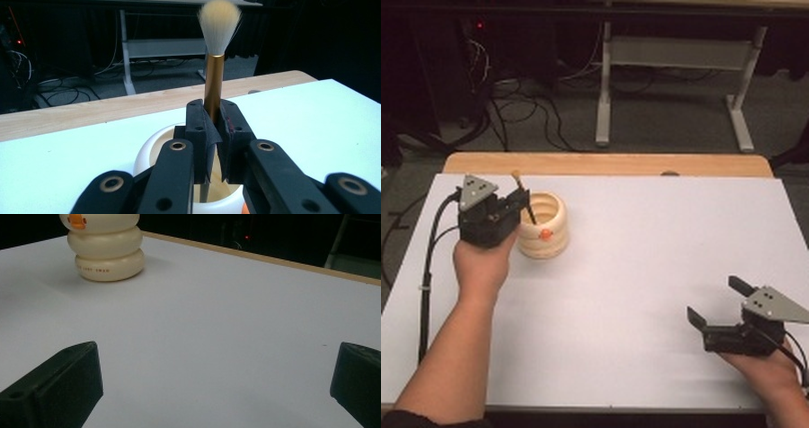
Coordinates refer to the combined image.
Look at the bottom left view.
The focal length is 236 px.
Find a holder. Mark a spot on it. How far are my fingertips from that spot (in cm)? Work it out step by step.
Where the fingertips would meet: pixel (215, 357), depth ≈ 11.2 cm
Holder: pixel (108, 248), depth ≈ 30.6 cm
Forward = object depth - fingertip depth = 30.6 - 11.2 = 19.4 cm
Right of the fingertips ≈ -12.3 cm
Down from the fingertips ≈ -13.2 cm
Total distance = √(forward² + right² + down²) = √(19.4² + (-12.3)² + (-13.2)²) = 26.5 cm
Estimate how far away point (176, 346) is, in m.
0.222
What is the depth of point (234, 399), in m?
0.173
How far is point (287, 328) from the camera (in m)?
0.246
